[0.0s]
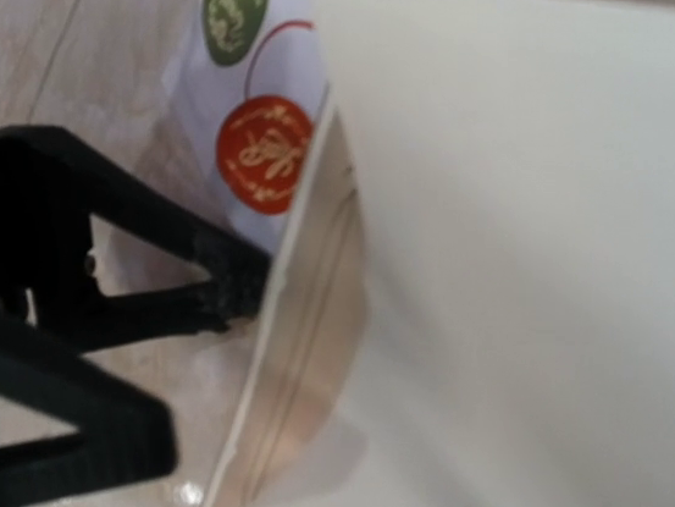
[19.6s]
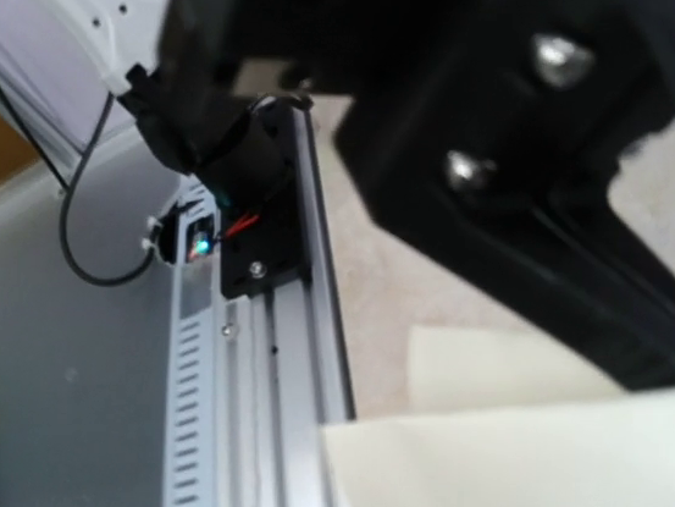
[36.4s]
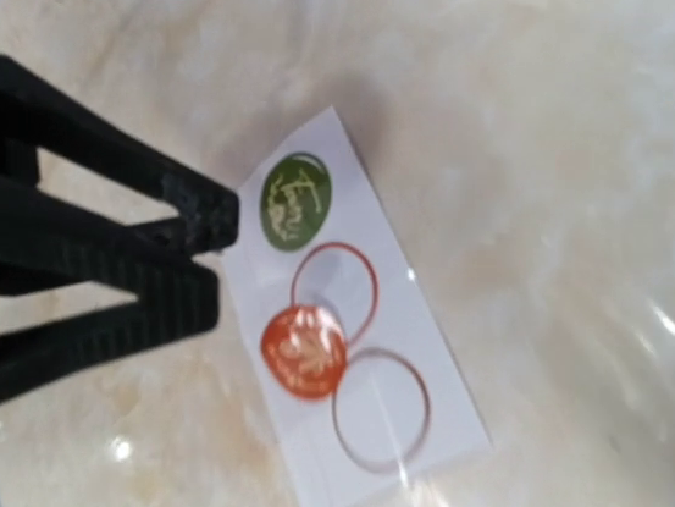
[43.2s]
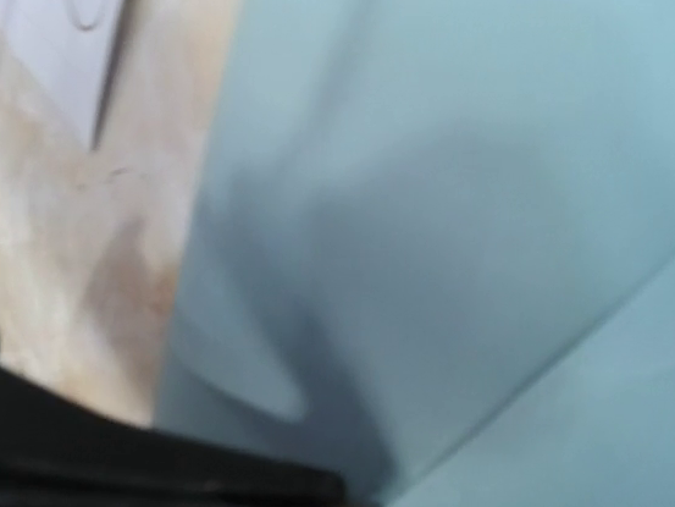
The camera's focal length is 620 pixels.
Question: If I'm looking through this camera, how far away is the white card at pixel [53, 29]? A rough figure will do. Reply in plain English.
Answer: That's 15 cm.

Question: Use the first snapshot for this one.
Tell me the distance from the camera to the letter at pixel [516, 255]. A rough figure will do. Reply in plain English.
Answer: Its depth is about 10 cm.

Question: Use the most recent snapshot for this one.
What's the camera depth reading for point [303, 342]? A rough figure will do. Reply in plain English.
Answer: 10 cm.

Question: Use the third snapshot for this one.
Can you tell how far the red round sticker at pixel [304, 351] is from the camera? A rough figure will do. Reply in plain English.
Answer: Its depth is about 18 cm.

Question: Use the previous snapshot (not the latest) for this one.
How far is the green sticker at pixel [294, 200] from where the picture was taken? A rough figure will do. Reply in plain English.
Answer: The camera is 20 cm from the green sticker at pixel [294, 200].

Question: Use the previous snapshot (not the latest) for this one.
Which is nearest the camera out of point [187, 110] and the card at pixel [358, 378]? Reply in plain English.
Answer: The card at pixel [358, 378] is the nearer one.

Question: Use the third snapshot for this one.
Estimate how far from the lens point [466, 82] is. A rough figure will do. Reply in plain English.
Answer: Roughly 17 cm from the viewpoint.

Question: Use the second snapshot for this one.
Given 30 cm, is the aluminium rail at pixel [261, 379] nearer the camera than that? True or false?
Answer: False

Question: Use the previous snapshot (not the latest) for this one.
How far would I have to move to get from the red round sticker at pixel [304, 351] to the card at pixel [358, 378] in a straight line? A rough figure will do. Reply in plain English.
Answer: roughly 2 cm

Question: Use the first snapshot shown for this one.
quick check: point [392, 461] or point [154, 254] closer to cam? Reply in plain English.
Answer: Point [392, 461], by the look of it.

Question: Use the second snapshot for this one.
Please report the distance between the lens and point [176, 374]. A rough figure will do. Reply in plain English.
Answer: 42 cm from the camera.

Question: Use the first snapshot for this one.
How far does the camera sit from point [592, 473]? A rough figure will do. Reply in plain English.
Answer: Somewhere near 9 cm.

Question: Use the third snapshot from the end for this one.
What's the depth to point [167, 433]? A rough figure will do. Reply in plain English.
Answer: 40 cm, roughly.

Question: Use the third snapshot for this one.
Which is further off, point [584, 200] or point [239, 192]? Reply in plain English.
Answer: Probably point [239, 192].

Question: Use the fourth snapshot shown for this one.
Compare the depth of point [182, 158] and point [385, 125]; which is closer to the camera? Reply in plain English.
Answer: That's point [385, 125].

